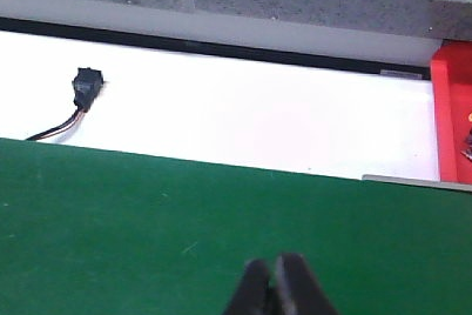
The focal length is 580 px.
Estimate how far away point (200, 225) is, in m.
0.344
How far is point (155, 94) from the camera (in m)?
0.505
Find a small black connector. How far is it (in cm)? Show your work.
Location: (88, 81)
Edges: (76, 105), (94, 69)
Span in pixels = sqrt((94 - 76)^2 + (105 - 69)^2) = 40 px
Physical span ≈ 3.5 cm
Depth = focal length * physical span / span in pixels = 580 * 3.5 / 40 = 50.8 cm
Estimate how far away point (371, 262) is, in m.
0.334
